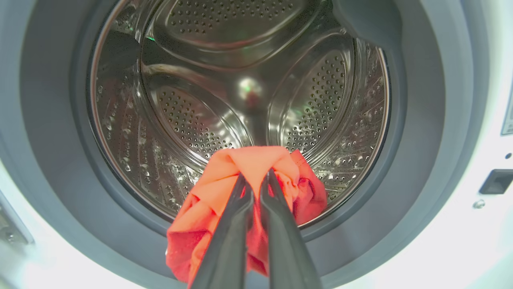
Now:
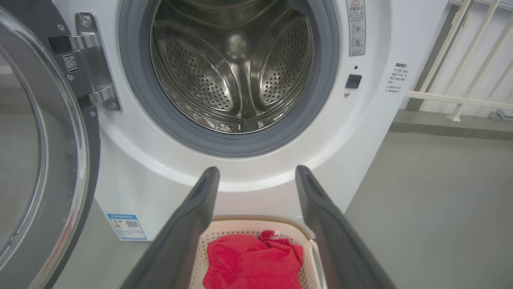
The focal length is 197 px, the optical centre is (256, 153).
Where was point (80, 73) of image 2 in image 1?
out of view
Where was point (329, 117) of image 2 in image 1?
[430, 243]
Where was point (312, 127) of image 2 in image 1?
[394, 258]
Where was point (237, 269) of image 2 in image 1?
out of view
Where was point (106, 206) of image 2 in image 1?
out of view
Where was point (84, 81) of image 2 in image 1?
out of view
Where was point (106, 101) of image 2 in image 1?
[3, 235]
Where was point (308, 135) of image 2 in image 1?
[384, 273]
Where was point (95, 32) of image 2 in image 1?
out of view
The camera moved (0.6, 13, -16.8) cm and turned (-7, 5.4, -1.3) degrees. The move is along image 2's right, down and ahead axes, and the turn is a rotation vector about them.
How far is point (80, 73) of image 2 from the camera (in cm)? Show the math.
Match in image 1: out of view, so can't triangulate
Depth ≈ 24.8 cm
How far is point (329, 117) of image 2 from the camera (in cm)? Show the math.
Match in image 1: (430, 243)
Lens distortion: too large to triangulate
Depth ≈ 36.4 cm
